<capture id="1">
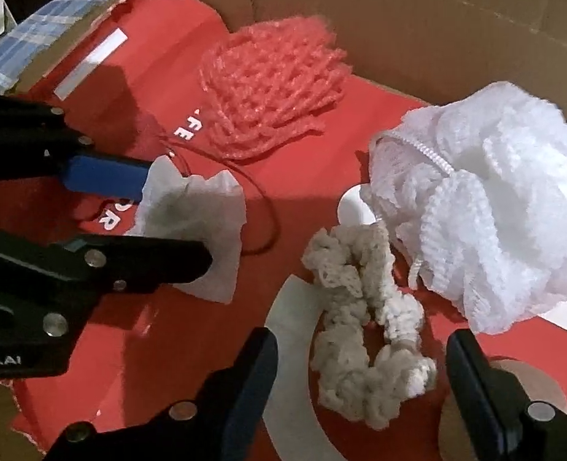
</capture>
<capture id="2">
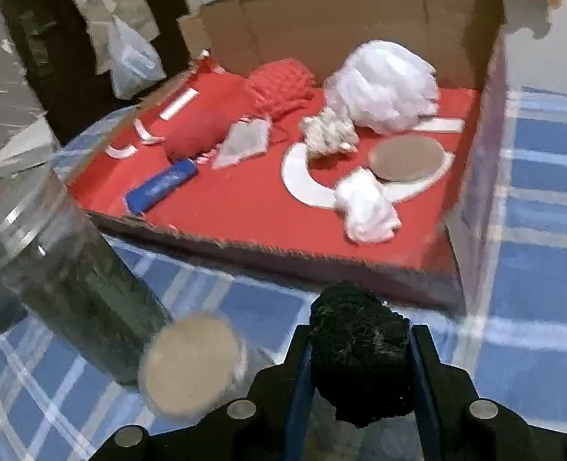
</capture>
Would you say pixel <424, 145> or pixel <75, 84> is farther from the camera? pixel <75, 84>
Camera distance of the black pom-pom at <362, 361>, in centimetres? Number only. 10.0
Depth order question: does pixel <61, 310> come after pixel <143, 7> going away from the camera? no
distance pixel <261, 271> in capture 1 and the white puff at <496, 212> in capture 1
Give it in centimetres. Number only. 9.7
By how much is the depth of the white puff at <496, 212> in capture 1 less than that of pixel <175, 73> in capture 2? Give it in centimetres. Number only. 146.8
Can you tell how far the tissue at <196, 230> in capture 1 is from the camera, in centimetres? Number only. 15.3
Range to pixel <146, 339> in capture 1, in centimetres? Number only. 15.5
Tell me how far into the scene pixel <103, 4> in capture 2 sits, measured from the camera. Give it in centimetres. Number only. 114.2
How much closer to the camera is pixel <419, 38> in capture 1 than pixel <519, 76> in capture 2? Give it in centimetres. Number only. 83.3
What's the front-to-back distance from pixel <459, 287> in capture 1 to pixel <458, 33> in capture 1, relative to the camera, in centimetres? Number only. 3.3
